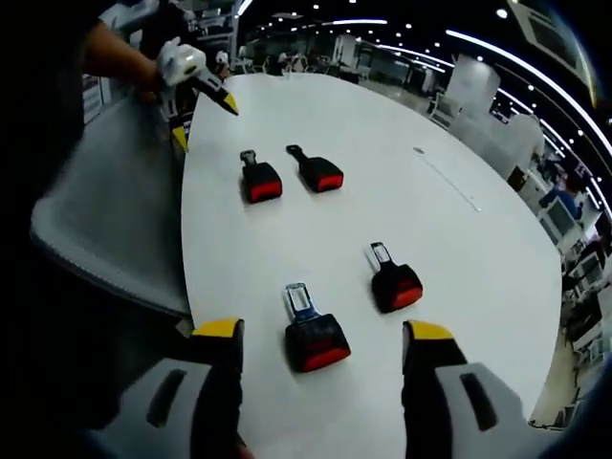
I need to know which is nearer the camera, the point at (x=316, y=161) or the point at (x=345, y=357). the point at (x=345, y=357)
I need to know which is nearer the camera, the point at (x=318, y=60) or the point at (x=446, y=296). the point at (x=446, y=296)
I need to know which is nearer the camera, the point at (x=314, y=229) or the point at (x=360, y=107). the point at (x=314, y=229)
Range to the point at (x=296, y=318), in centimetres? 18.5 cm
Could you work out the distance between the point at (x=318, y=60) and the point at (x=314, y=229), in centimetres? 572.3 cm
